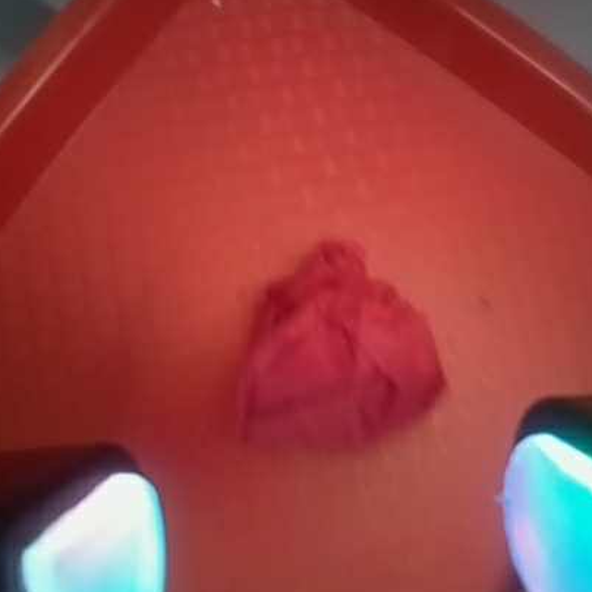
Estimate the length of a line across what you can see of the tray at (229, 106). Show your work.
Actual size ≈ 18.3 cm
Edge pixels: (170, 548), (557, 51)
Size in the image = √((557 - 170)² + (548 - 51)²) = 630 px
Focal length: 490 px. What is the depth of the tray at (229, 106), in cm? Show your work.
Distance from the camera = focal length × actual size / size in the image = 490 × 18.3 / 630 = 14.2 cm
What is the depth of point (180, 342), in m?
0.131
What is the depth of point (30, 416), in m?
0.123
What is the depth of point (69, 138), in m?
0.133
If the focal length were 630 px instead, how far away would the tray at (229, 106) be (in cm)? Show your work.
Distance from the camera = focal length × actual size / size in the image = 630 × 18.3 / 630 = 18.3 cm
